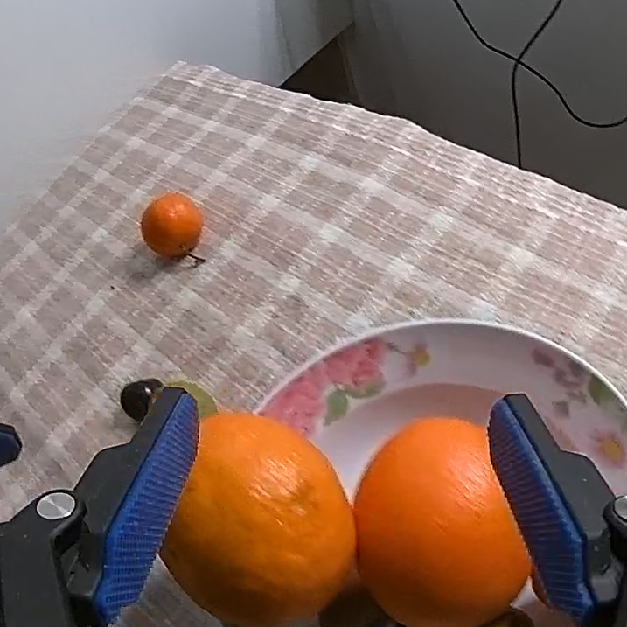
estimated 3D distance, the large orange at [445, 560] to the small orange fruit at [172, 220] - 23.2 centimeters.
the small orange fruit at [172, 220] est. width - 3.8 centimeters.
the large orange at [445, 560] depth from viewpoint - 14.1 centimeters.
